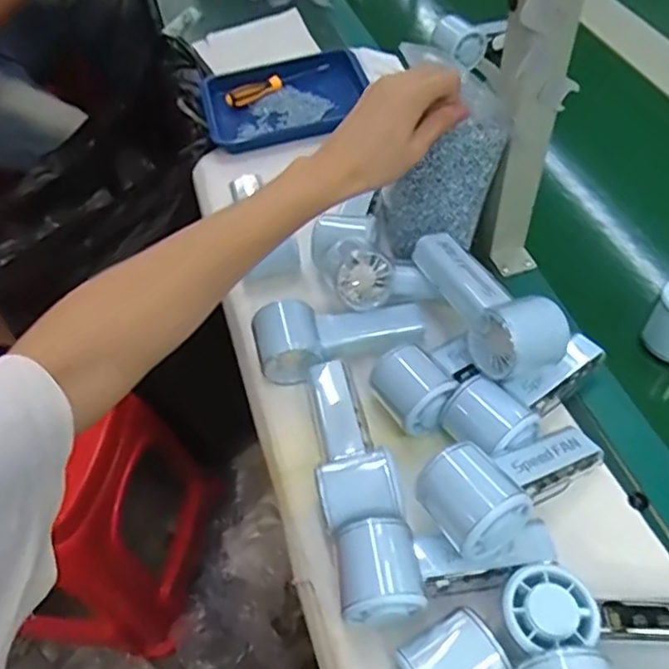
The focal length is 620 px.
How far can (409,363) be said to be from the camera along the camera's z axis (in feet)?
1.679

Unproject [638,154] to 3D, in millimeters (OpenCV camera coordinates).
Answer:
(351, -207, 721)

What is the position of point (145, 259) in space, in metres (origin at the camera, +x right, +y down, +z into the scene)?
(-0.120, -0.048, 0.397)

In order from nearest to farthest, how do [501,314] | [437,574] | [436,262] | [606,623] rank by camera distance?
1. [606,623]
2. [437,574]
3. [501,314]
4. [436,262]

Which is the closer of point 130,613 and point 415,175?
point 415,175

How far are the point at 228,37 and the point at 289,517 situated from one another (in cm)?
73.3

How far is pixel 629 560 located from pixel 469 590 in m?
0.123

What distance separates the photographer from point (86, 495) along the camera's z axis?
0.837 m

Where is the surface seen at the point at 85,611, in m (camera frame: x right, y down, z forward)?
(-0.388, 0.430, 0.970)

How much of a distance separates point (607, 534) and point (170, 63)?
80.9 cm

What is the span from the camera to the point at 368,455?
1.539 ft

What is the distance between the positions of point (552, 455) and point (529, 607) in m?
0.115

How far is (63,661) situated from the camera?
104.4cm

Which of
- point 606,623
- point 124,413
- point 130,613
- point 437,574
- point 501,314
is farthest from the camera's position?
point 130,613

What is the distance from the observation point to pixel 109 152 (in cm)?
101.5

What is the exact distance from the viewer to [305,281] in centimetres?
63.7

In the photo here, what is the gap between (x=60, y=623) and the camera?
37.67 inches

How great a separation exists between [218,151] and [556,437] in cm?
52.2

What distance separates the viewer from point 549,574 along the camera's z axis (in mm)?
395

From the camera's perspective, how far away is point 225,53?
91.8 cm

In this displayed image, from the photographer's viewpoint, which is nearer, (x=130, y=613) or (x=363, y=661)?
(x=363, y=661)

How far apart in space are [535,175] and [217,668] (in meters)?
0.944
